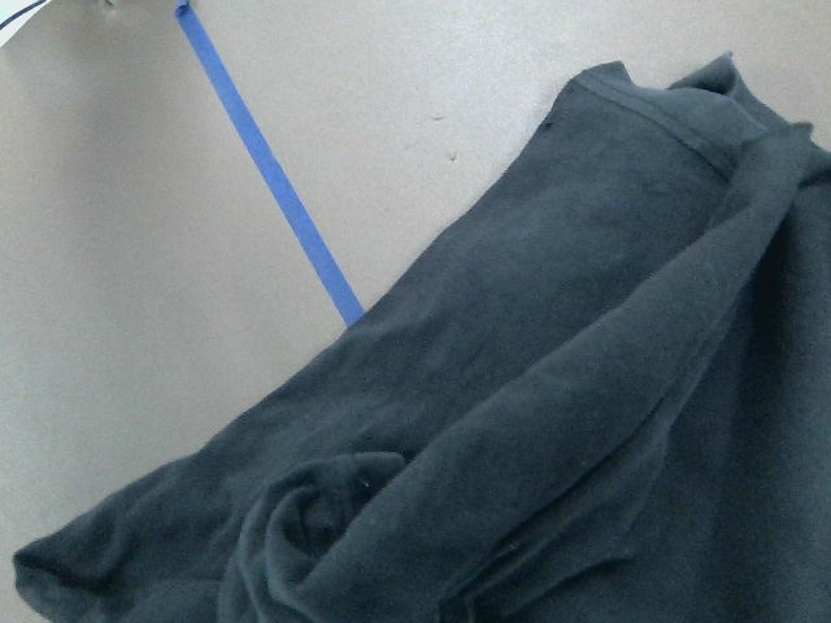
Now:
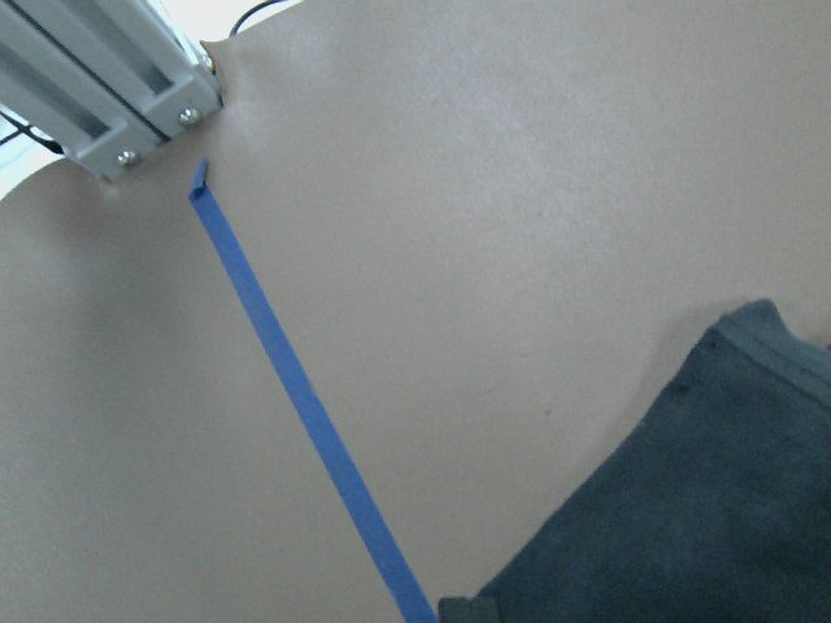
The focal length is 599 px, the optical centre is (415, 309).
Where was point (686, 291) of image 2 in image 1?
[562, 64]
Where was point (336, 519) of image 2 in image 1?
[288, 243]
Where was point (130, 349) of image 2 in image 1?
[127, 133]
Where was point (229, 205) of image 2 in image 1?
[207, 18]
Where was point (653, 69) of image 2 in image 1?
out of view
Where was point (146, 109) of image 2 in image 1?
out of view
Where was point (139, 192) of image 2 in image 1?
[134, 12]
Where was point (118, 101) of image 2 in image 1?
out of view
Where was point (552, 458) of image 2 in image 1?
[453, 190]
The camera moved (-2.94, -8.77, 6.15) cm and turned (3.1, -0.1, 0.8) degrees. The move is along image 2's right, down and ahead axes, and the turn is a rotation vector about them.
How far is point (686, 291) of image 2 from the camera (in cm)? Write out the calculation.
In image 1: (562, 64)
Lens distortion: small
Corrected for the turn = (562, 64) rotated by (-3.1, 0.1, -0.8) degrees = (557, 99)
Shift in y = 99 - 291 = -192 px
Pixels from centre = 99 - 309 = -210 px
Depth = (focal length · move down - pixels from centre · move ahead) / shift = (599 · (-8.77) - (-210) · 6.15) / (-192) = (-5253.23 - (-1291.5)) / (-192) = -3961.73 / (-192) = 20.6 cm
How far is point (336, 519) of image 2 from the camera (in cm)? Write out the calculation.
In image 1: (288, 243)
Lens distortion: small
Corrected for the turn = (288, 243) rotated by (-3.1, 0.1, -0.8) degrees = (289, 277)
Shift in y = 277 - 519 = -242 px
Pixels from centre = 277 - 309 = -32 px
Depth = (focal length · move down - pixels from centre · move ahead) / shift = (599 · (-8.77) - (-32) · 6.15) / (-242) = (-5253.23 - (-196.8)) / (-242) = -5056.43 / (-242) = 20.9 cm
